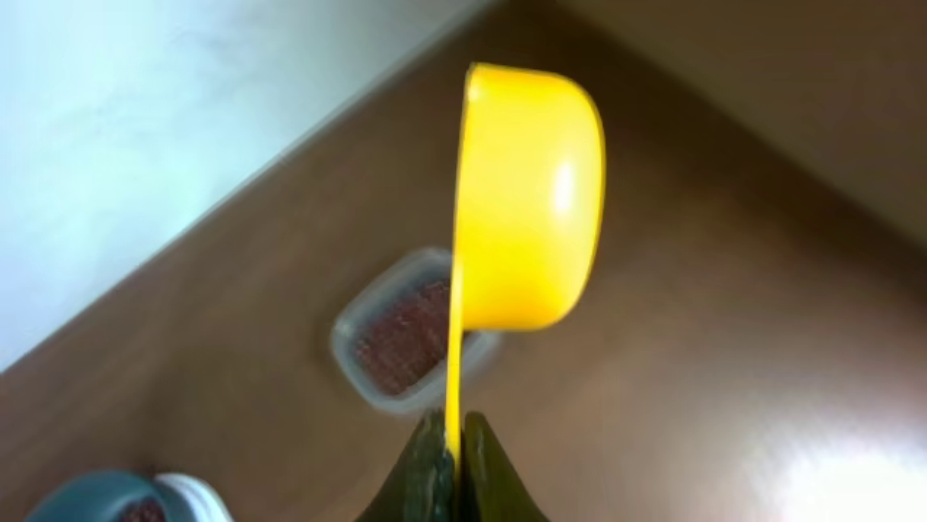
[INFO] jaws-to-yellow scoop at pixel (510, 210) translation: 1.1 cm to the right / 3.9 cm up / 2.3 cm forward.
